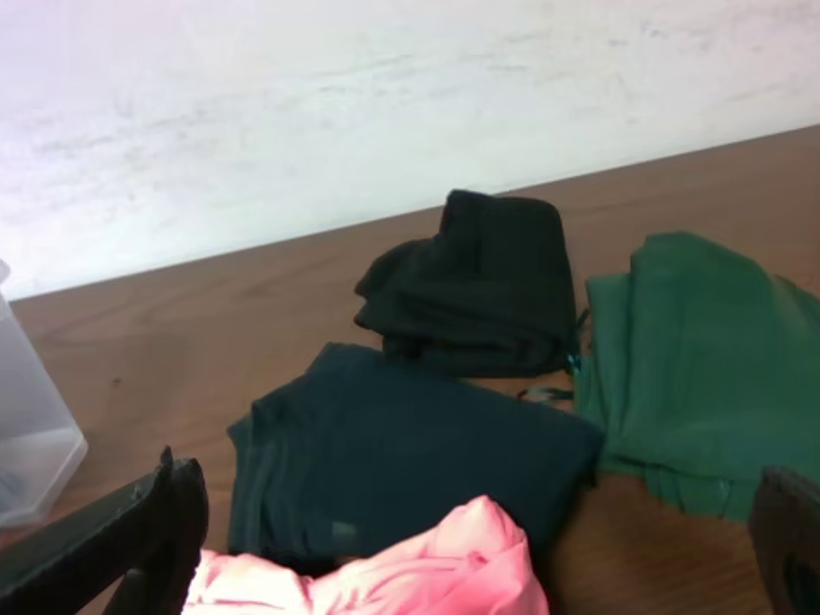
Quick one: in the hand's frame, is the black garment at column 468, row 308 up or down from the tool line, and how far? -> The gripper should go 7.4 centimeters down.
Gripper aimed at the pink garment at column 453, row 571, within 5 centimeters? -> no
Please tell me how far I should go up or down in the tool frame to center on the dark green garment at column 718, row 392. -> Shift 7.5 centimeters down.
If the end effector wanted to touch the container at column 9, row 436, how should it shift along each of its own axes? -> You'd move 27.1 centimeters to the left, 12.9 centimeters down and 18.3 centimeters forward.
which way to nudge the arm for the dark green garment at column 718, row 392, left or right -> Should be right.
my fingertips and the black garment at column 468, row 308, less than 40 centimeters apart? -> yes
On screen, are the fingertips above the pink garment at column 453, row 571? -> Yes.
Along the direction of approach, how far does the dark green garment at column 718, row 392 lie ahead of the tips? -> Around 15.1 centimeters to go.
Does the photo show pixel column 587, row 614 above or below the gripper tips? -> In the photo, pixel column 587, row 614 is below the gripper tips.
